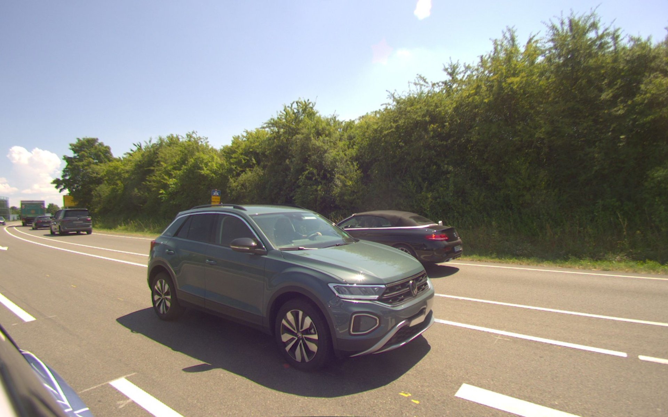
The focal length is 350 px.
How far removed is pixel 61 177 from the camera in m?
48.9

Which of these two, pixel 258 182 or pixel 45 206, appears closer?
pixel 258 182

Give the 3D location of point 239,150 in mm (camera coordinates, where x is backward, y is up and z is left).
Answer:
(-24103, 3830, 6213)

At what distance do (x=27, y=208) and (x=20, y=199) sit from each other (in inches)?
51.7

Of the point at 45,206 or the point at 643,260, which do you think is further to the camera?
the point at 45,206

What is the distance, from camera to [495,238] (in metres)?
7.07

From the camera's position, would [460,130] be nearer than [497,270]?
No

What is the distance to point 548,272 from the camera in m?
7.46

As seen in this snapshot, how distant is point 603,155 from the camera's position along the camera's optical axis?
11.2m

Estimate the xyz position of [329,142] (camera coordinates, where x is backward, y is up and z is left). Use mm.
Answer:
(-20280, 3673, -56)

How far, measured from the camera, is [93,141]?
50623 millimetres

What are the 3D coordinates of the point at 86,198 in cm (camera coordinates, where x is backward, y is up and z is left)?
(-4837, 122, 3382)

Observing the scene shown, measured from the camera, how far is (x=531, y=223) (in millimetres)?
11499

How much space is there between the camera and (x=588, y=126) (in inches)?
446

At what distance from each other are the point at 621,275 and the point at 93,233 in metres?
29.2

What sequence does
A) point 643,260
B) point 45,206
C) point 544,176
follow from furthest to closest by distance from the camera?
point 45,206
point 544,176
point 643,260

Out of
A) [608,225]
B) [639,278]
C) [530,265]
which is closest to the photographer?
[639,278]

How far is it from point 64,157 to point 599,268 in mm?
60919

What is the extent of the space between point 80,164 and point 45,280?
4912 cm

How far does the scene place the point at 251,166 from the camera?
24.7m

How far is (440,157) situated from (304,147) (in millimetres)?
6867

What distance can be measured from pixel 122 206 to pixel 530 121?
3813 centimetres

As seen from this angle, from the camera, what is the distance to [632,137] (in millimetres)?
11177
